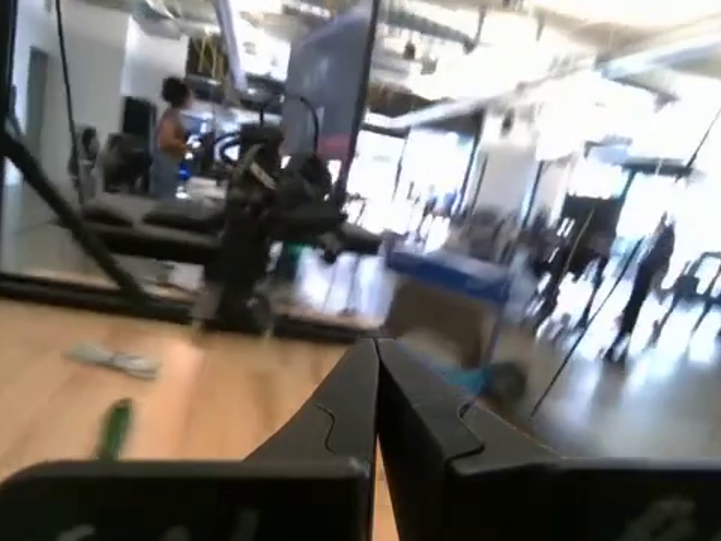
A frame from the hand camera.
**Which of these is closer to the viewer: the spot at pixel (132, 95) or the spot at pixel (521, 385)?**
Should be the spot at pixel (521, 385).

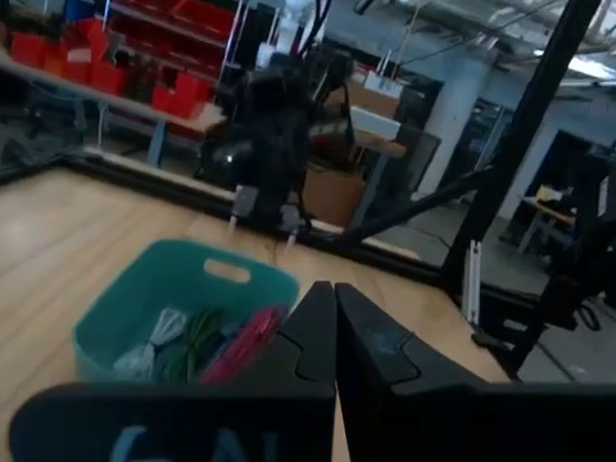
**Which of these is closer to the viewer: the spot at pixel (365, 125) or the spot at pixel (511, 60)?**
Should be the spot at pixel (365, 125).

